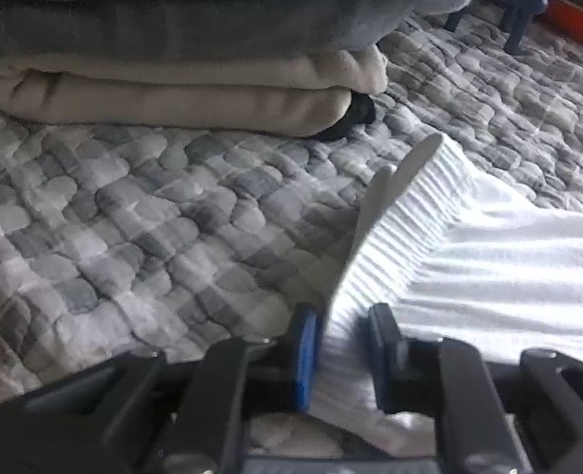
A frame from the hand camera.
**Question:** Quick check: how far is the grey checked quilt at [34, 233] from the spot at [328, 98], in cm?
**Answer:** 14.2

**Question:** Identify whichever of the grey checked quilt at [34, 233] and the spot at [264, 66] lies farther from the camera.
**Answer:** spot at [264, 66]

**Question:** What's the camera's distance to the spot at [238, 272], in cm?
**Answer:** 18.7

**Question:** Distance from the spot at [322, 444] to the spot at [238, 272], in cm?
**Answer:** 7.1

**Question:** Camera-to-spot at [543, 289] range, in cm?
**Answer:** 17.4

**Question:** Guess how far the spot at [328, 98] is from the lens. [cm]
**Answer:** 23.3

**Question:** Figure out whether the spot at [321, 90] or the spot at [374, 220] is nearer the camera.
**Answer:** spot at [374, 220]

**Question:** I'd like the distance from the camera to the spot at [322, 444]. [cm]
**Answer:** 14.2

